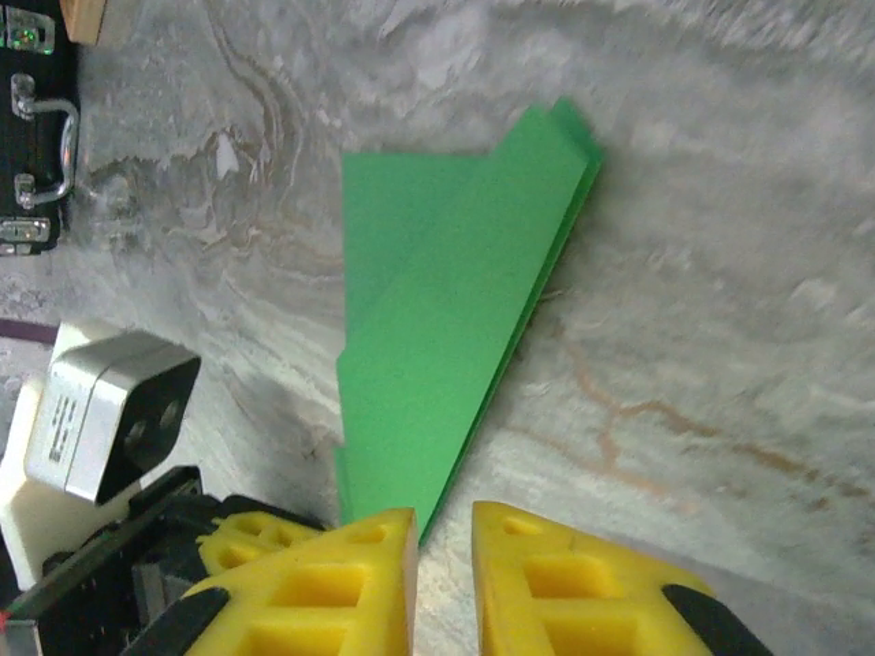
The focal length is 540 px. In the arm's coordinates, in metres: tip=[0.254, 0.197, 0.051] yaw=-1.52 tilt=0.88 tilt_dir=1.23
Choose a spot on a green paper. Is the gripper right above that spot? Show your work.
Green paper: pixel (454, 242)
Going straight down, the gripper lands at: (569, 469)
Gap right in the image ~ -0.029 m
Gap up in the image ~ 0.051 m
Image right, in the arm's axes = (cos(yaw), sin(yaw)) = (cos(-1.52), sin(-1.52)) = (0.051, -0.999)
Image up, in the arm's axes = (-sin(yaw), cos(yaw)) = (0.999, 0.051)
Move = gap right * image right + gap up * image up = -0.029 * (0.051, -0.999) + 0.051 * (0.999, 0.051) = (0.049, 0.032) m
Target = tip + move = (0.254, 0.197) + (0.049, 0.032) = (0.303, 0.229) m
Distance to move = sqrt(0.049**2 + 0.032**2) = 0.059 m
Lined up (within 0.02 m)? 0.059 >= 0.02, so no
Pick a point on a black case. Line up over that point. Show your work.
Black case: pixel (37, 51)
Going straight down, the gripper lands at: (569, 469)
Gap right in the image ~ -0.384 m
Gap up in the image ~ 0.184 m
Image right, in the arm's axes = (cos(yaw), sin(yaw)) = (cos(-1.52), sin(-1.52)) = (0.051, -0.999)
Image up, in the arm's axes = (-sin(yaw), cos(yaw)) = (0.999, 0.051)
Move = gap right * image right + gap up * image up = -0.384 * (0.051, -0.999) + 0.184 * (0.999, 0.051) = (0.164, 0.393) m
Target = tip + move = (0.254, 0.197) + (0.164, 0.393) = (0.418, 0.590) m
Distance to move = sqrt(0.164**2 + 0.393**2) = 0.426 m
Lined up before the move (within 0.02 m)? 0.426 >= 0.02, so no
